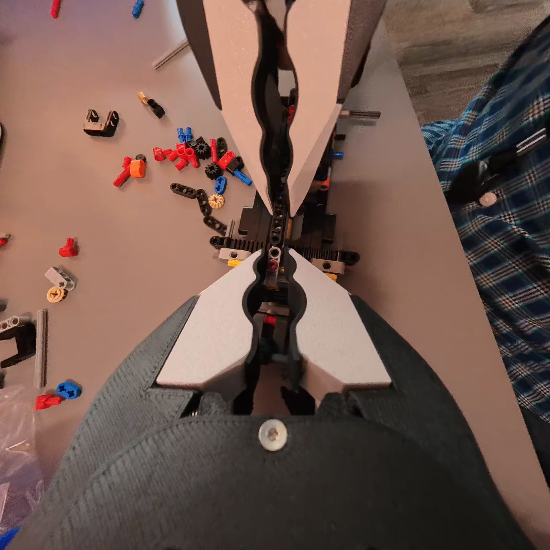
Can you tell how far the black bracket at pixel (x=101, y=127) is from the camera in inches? The camera is 8.1 inches from the black bracket at pixel (x=101, y=127).
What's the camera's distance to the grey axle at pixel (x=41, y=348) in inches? Estimated at 6.6 inches.
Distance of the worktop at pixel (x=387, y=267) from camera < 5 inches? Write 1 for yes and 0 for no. 0
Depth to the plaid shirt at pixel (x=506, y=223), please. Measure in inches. I'd say 6.5 inches.
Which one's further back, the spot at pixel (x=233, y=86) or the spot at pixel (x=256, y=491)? The spot at pixel (x=233, y=86), by depth.
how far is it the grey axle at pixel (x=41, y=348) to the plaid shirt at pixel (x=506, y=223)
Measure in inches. My estimate is 13.7 inches.
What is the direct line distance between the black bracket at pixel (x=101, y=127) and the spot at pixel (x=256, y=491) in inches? roughly 11.0 inches
